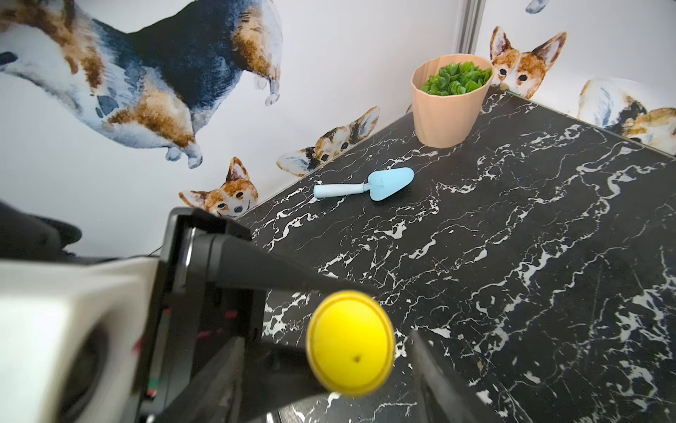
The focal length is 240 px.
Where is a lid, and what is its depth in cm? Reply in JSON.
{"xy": [350, 342], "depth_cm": 8.6}
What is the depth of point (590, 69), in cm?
44.6
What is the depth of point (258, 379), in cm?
10.7
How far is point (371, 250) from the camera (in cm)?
41.4
